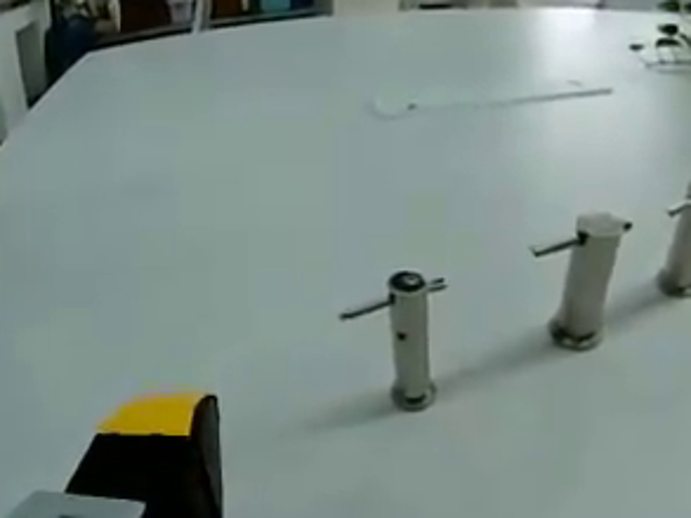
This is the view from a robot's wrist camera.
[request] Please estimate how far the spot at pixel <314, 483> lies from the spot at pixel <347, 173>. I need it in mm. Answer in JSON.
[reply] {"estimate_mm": 248}
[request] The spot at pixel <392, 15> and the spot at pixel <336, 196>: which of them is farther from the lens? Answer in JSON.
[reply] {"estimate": "spot at pixel <392, 15>"}
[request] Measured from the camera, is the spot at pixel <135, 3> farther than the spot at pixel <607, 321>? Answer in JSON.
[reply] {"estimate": true}
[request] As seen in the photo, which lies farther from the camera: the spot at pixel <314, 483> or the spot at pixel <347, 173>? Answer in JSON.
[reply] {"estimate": "spot at pixel <347, 173>"}
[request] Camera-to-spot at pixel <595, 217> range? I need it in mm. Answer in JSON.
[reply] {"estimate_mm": 186}
